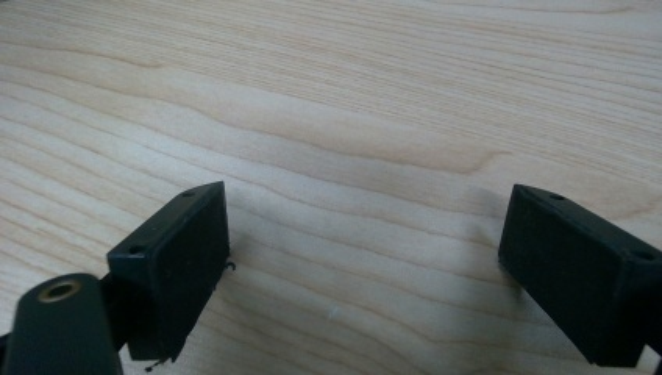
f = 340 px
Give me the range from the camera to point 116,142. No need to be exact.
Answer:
Looks like 14cm.
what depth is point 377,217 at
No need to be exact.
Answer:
Around 12cm.
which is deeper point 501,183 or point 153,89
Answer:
Point 153,89.
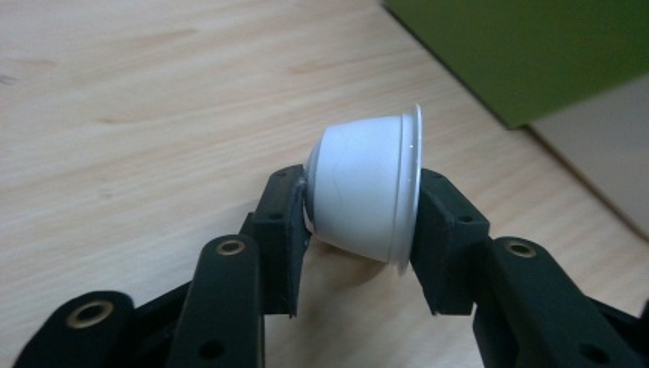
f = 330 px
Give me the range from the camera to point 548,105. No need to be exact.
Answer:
Looks like 14cm.
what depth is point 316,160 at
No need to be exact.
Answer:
Around 10cm.
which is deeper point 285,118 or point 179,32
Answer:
Point 179,32.
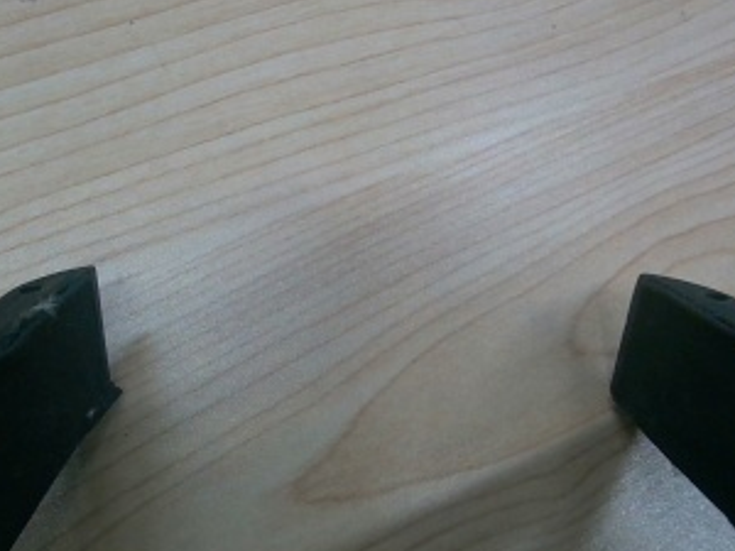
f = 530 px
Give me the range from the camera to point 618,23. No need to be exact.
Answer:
Looks like 15cm.
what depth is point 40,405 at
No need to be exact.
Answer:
Around 7cm.
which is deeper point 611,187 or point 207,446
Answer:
Point 611,187.
